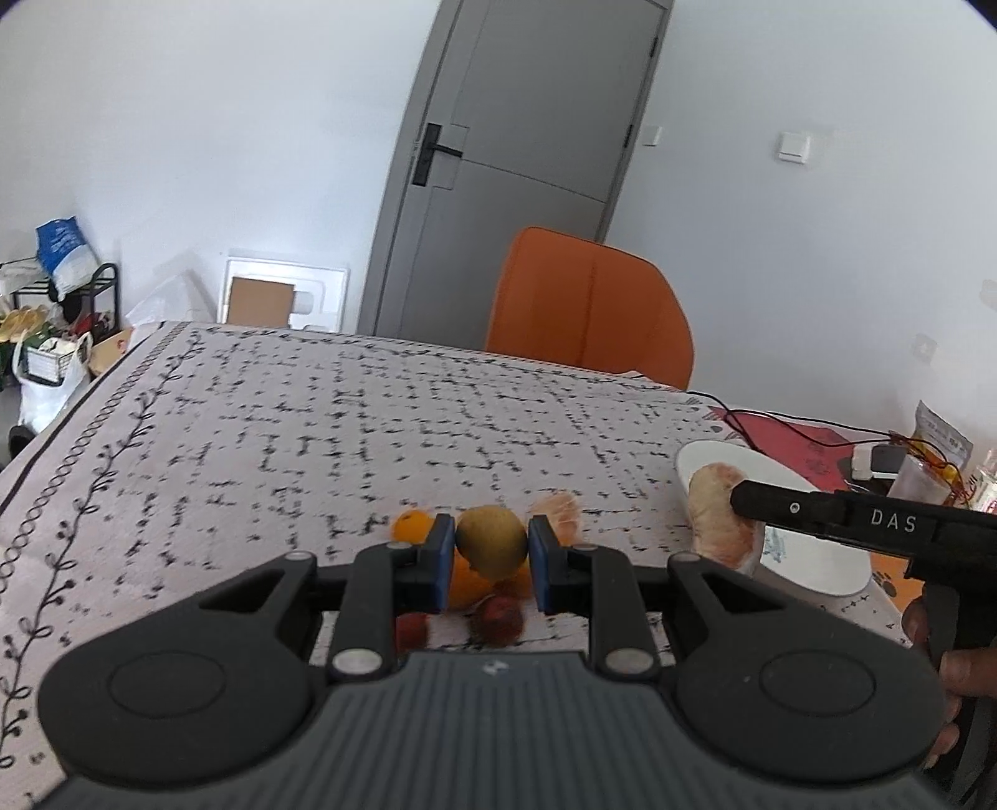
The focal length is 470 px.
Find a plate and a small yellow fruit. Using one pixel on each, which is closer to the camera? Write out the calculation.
Plate: at (825, 566), depth ≈ 30.6 cm
Small yellow fruit: at (490, 533), depth ≈ 13.4 cm
Depths: 13.4 < 30.6
Closer to the camera: small yellow fruit
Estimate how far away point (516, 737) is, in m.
0.045
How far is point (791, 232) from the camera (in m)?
0.929
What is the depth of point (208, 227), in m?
1.320
